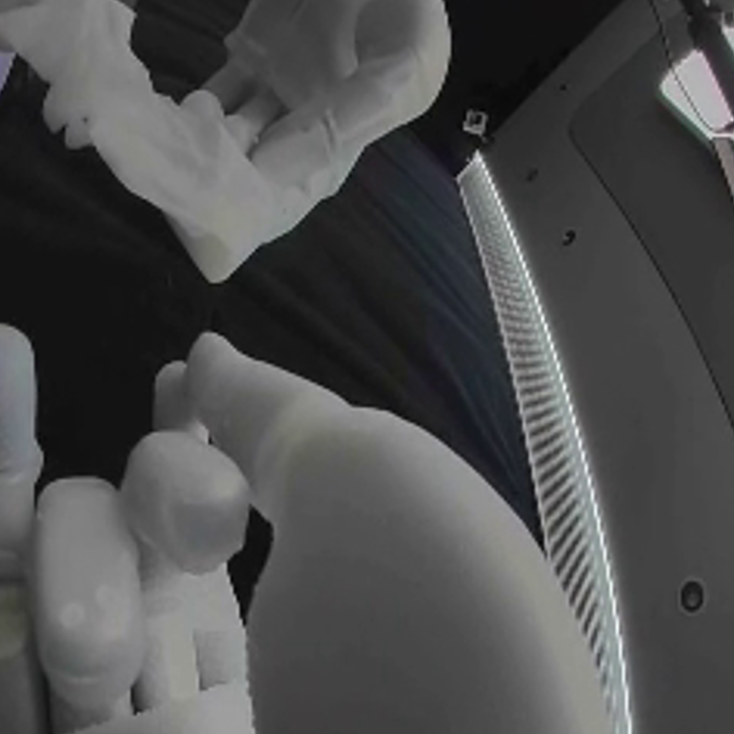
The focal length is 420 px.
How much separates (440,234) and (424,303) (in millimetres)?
636

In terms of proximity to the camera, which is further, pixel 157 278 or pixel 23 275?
pixel 157 278

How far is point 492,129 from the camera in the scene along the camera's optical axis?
290.9 centimetres

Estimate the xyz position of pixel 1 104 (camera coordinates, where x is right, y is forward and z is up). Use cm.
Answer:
(-26.7, 23.2, 19.0)

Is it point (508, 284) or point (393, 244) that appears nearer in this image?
point (393, 244)

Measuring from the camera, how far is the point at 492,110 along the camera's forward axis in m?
2.81

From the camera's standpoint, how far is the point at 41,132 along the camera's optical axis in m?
0.60

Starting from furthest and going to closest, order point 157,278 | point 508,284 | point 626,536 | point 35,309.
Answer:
1. point 508,284
2. point 626,536
3. point 157,278
4. point 35,309

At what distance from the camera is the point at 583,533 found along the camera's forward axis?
1.36 meters

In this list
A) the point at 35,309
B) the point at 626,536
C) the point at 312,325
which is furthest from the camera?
the point at 626,536

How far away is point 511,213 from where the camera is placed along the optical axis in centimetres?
252.3

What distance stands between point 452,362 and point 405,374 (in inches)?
12.80

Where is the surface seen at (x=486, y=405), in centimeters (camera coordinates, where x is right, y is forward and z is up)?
(42.8, 149.0, -9.9)

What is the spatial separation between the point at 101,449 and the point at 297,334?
488mm

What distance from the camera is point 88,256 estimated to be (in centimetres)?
57.4

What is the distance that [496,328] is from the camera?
200.1 centimetres

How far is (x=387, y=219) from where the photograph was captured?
5.221 ft

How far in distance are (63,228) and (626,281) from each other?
1.96 meters

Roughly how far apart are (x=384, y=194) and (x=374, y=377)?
882mm

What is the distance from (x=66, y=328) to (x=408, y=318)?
1.00 meters

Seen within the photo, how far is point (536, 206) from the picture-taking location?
7.693 ft

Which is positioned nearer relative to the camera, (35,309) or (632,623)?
(35,309)

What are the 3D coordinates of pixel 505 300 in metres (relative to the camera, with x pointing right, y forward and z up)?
(0.702, 2.127, 0.286)
